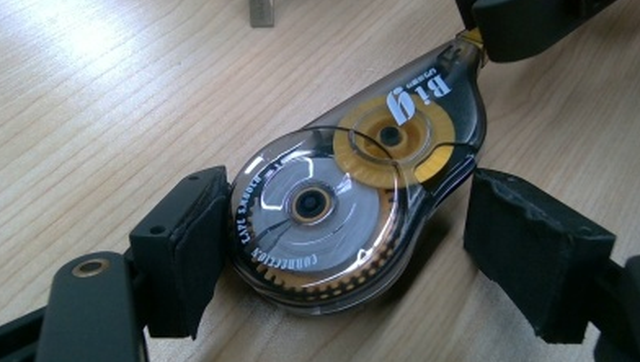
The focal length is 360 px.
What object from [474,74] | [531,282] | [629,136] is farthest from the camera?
[629,136]

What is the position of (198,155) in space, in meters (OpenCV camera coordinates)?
(-0.040, -0.008, 0.117)

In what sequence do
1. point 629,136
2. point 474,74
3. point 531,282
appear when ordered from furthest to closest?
1. point 629,136
2. point 474,74
3. point 531,282

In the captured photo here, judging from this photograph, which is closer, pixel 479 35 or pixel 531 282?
pixel 531 282

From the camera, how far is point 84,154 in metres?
0.117

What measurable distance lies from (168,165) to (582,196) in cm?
13.2

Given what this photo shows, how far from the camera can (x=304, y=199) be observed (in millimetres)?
80

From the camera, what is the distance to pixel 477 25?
0.305ft

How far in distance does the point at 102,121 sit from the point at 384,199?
0.345 ft

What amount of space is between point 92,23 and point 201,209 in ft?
0.418

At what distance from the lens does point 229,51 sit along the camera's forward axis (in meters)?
0.140

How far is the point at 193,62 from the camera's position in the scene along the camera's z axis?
13.7 cm

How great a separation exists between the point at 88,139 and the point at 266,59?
0.070 m

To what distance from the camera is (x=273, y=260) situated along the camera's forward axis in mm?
75

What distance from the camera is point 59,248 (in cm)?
10.1

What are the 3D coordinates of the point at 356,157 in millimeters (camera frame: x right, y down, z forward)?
(8, -5, 82)

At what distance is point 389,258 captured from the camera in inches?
2.90

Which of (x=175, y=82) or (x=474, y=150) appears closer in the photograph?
(x=474, y=150)

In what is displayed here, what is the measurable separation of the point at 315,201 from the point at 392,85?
0.036m

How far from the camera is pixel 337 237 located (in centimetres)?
7.5

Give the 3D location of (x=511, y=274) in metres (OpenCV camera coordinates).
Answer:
(0.040, 0.020, 0.074)

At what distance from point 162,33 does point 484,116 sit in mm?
128

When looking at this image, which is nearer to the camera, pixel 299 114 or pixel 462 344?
pixel 462 344
